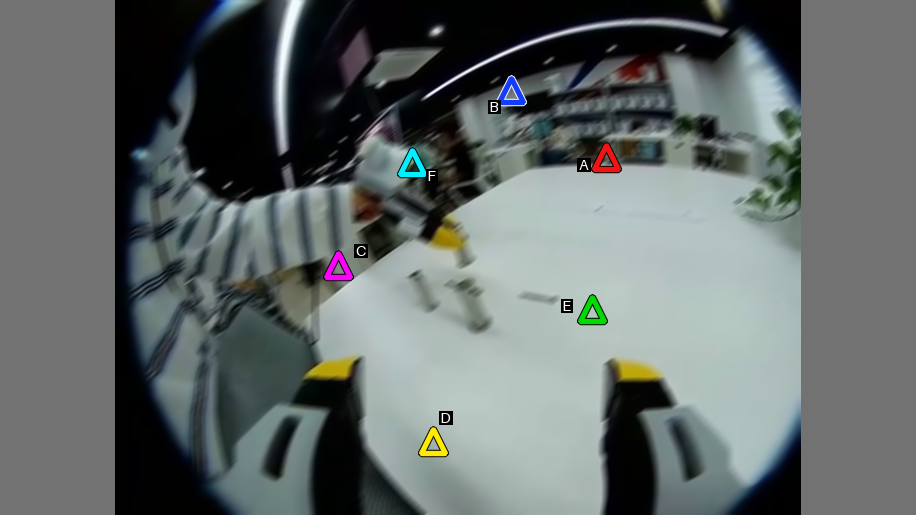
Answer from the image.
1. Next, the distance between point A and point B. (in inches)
150.7
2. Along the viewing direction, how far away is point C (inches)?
73.2
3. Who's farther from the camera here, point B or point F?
point B
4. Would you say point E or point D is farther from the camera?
point E
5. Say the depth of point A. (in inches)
92.5
